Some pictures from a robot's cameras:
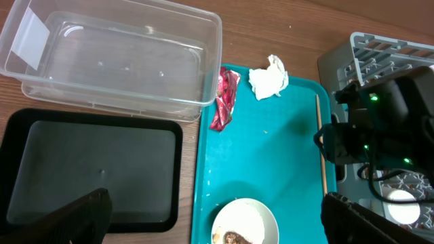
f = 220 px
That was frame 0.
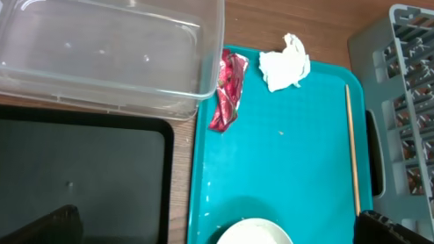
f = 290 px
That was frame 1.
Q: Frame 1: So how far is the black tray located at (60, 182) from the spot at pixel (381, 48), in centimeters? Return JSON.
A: {"value_cm": 54.9}
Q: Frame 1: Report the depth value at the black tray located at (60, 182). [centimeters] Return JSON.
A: {"value_cm": 38.3}
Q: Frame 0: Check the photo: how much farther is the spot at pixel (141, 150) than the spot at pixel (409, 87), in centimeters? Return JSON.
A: {"value_cm": 16.7}
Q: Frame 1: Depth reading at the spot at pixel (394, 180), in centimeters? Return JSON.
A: {"value_cm": 45.1}
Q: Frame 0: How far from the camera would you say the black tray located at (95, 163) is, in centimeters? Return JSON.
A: {"value_cm": 38.3}
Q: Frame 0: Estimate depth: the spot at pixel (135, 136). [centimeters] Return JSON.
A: {"value_cm": 41.0}
